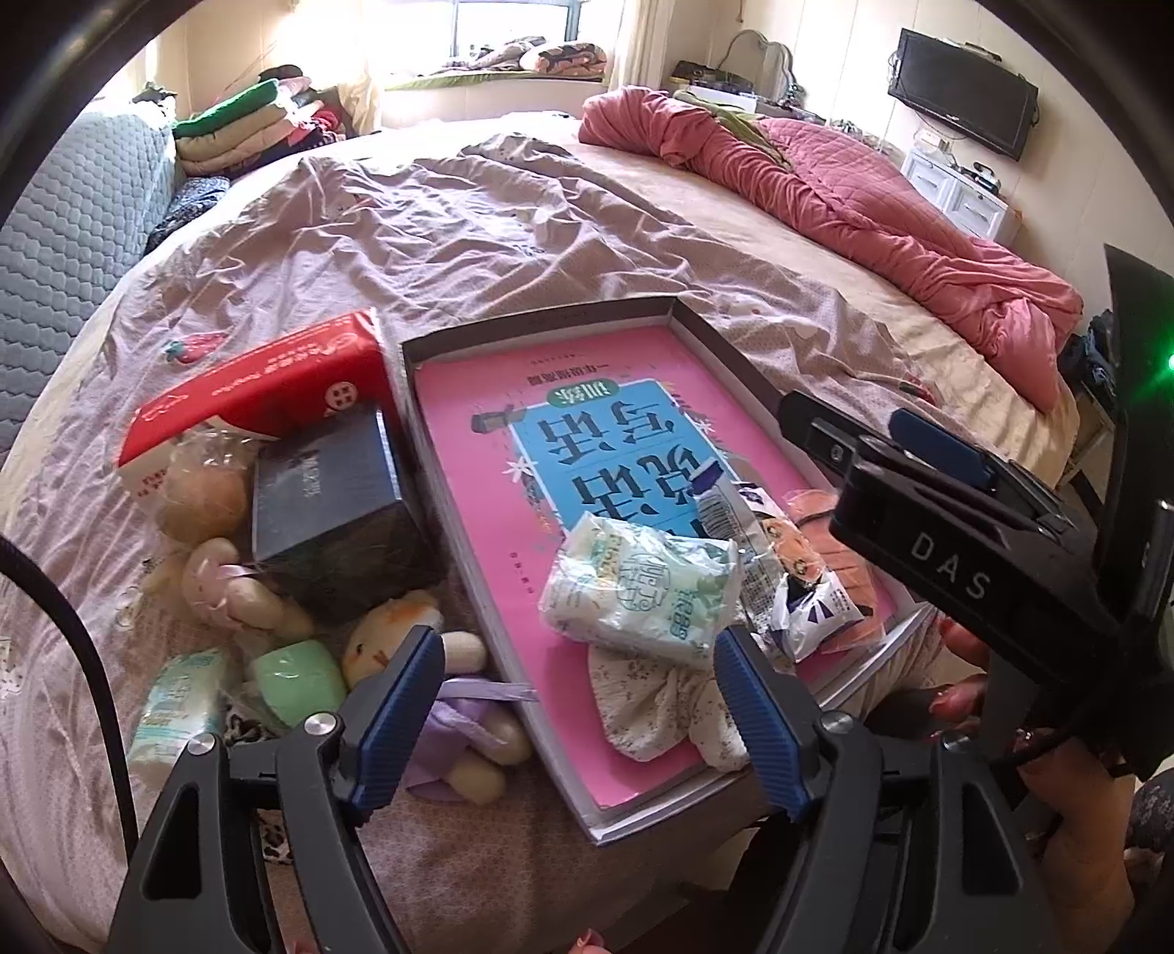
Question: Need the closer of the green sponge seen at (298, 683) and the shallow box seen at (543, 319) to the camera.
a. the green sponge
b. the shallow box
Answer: a

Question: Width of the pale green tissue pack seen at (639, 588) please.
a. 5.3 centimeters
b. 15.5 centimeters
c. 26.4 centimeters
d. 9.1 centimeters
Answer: a

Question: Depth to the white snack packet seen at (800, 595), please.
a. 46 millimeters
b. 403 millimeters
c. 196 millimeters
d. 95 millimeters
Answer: c

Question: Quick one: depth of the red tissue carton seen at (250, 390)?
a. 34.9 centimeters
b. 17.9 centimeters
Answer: b

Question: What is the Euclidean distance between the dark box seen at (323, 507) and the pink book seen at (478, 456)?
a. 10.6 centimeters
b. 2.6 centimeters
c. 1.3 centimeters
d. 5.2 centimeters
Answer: a

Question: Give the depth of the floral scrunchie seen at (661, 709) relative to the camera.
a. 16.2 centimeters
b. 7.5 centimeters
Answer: a

